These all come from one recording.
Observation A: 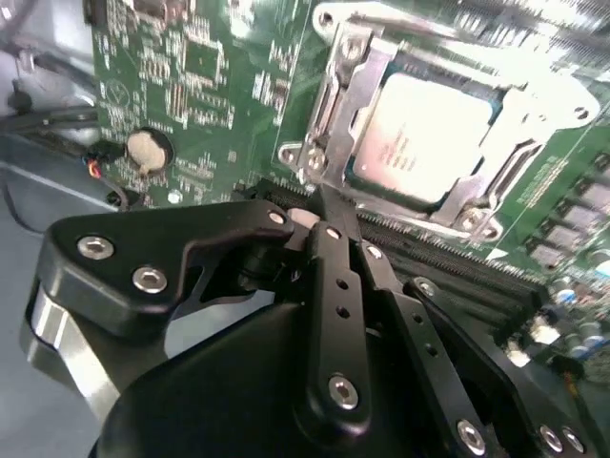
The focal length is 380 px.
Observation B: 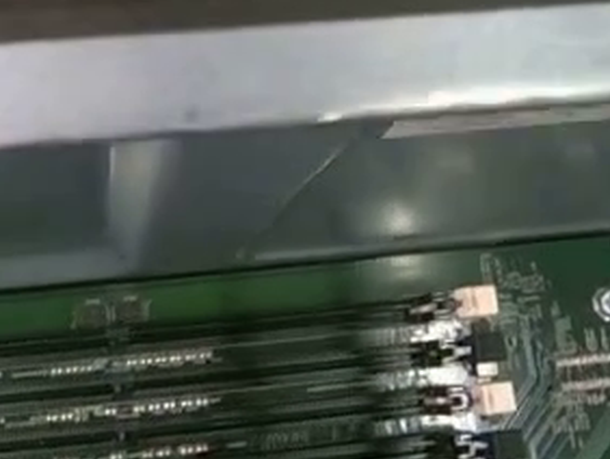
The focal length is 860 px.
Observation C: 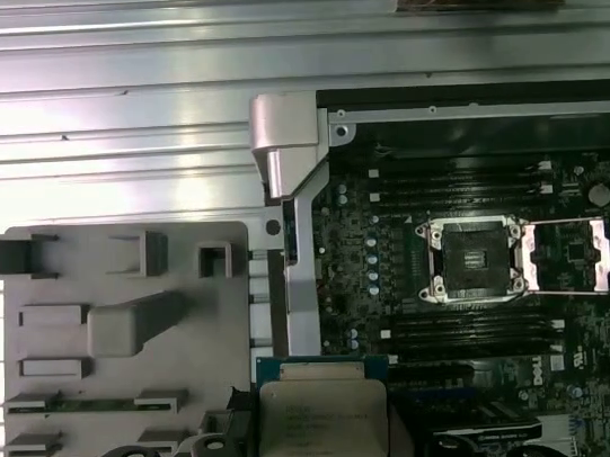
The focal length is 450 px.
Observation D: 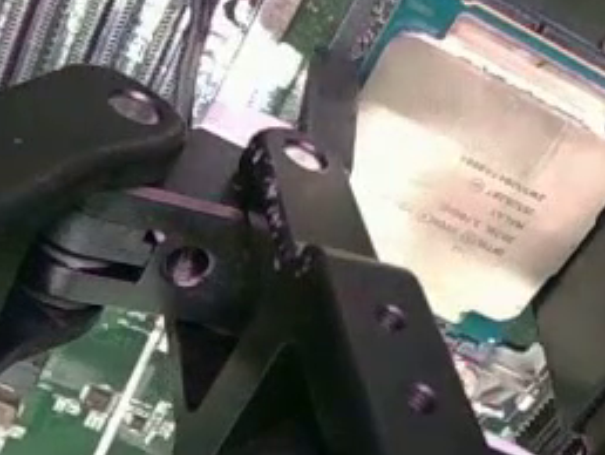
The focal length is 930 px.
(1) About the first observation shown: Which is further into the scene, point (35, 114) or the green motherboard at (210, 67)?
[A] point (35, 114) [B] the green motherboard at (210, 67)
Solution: [A]
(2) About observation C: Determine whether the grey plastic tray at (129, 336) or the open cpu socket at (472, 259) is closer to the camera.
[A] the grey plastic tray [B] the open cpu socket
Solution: [A]
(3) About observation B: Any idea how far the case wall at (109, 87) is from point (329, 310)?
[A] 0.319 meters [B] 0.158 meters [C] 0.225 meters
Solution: [B]
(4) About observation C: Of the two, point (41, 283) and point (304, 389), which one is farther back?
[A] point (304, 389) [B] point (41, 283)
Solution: [B]
